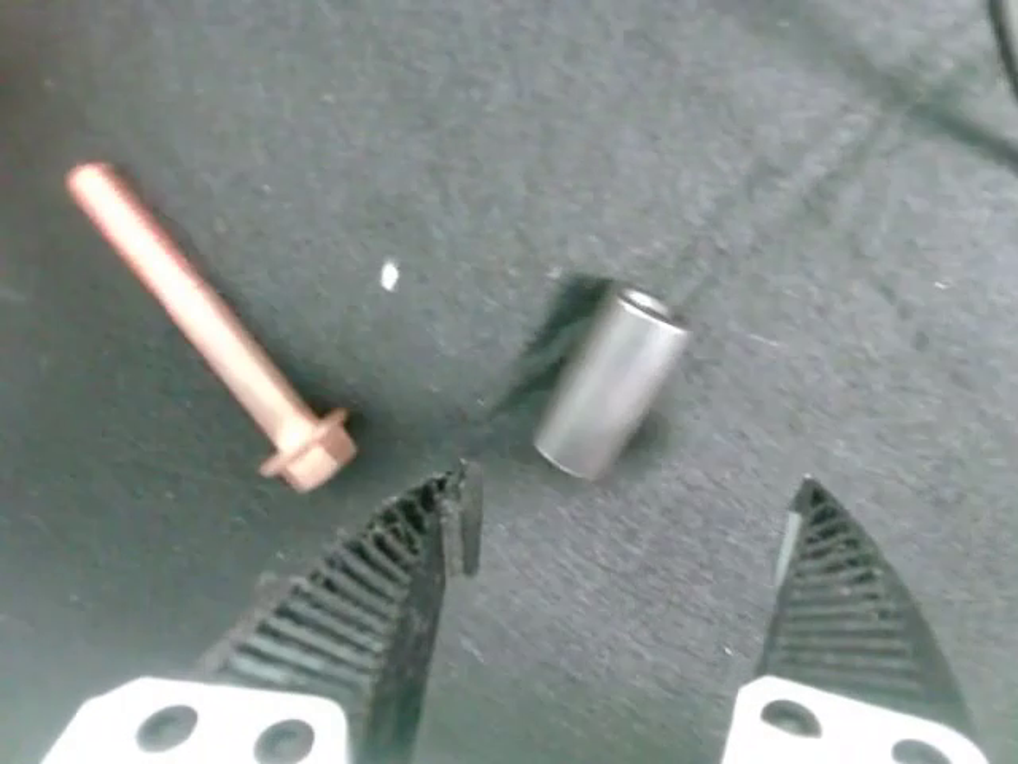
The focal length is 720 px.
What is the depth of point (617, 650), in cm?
18.3
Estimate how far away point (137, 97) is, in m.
0.149
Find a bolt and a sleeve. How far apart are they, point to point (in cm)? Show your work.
Bolt: pixel (209, 328), depth ≈ 16.3 cm
Sleeve: pixel (613, 384), depth ≈ 15.6 cm
Offset across the image ≈ 9.1 cm
Depth offset = 16.3 − 15.6 = 0.7 cm
Total distance = √(offset across the image² + depth offset²) = √(9.1² + 0.7²) = 9.1 cm
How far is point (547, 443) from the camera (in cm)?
16.3
